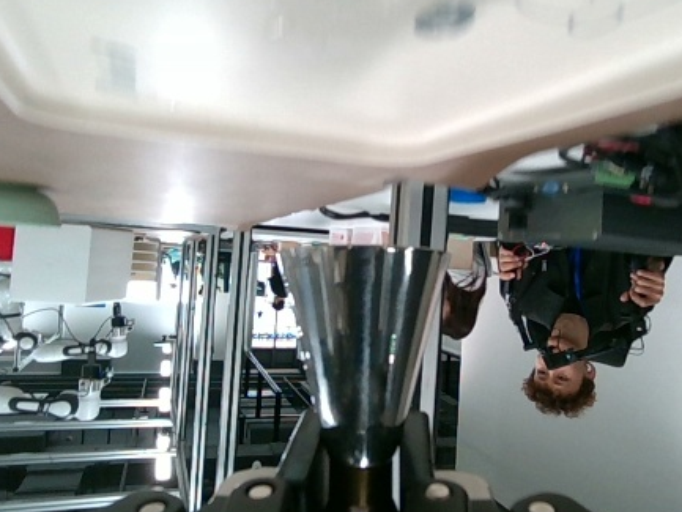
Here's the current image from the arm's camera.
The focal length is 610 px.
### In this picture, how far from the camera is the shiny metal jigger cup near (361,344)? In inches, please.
Looks like 5.1 in.

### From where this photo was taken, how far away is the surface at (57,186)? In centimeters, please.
About 82.4 cm.

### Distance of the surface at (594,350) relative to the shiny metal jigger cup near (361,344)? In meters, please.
My estimate is 1.960 m.

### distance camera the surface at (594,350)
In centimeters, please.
Its depth is about 189.2 cm.

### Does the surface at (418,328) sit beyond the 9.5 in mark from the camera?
No.

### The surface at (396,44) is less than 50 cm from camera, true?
Yes.

